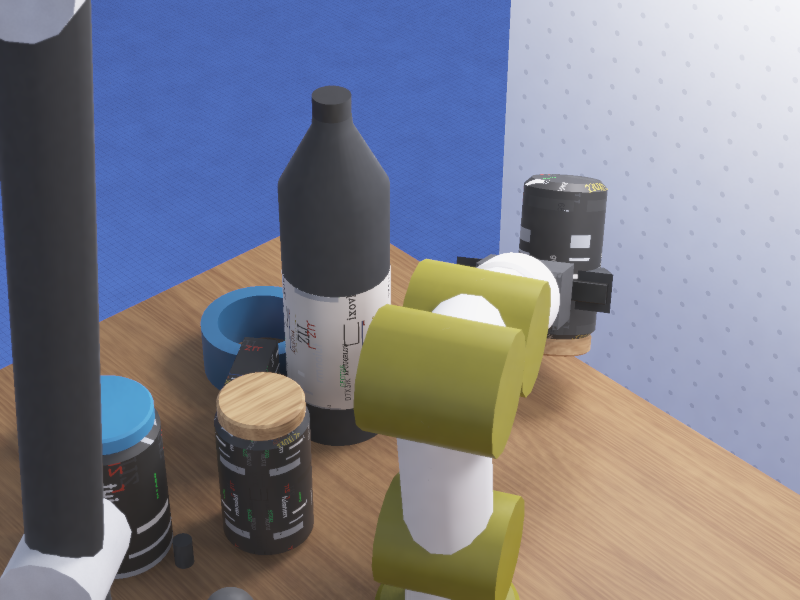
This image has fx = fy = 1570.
**Question:** distance from camera to the cap at (x=183, y=550)? No need to be exact.
**Answer:** 120 cm or so.

**Question:** Is point (x=21, y=558) nearer the camera than point (x=212, y=470) is?
**Answer:** yes

**Question:** Point (x=126, y=104) is how far from the cap at (x=183, y=550)? No need to be exact.
**Answer:** That's roughly 231 cm.

**Question:** Taking 200 cm as the threshold, is the jar at (x=264, y=463) beyond it from the camera?
**Answer:** no

**Question:** Looking at this photo, what's the depth of the bottle at (x=332, y=262)? No need to be exact.
**Answer:** I'd estimate 122 cm.

**Question:** How far away does point (x=152, y=493) sit from the point where this was shot? No need to be exact.
**Answer:** Around 117 cm.

**Question:** Which is closer to where the photo was taken from, point (x=149, y=438) or point (x=482, y=40)?
**Answer:** Point (x=149, y=438), by the look of it.

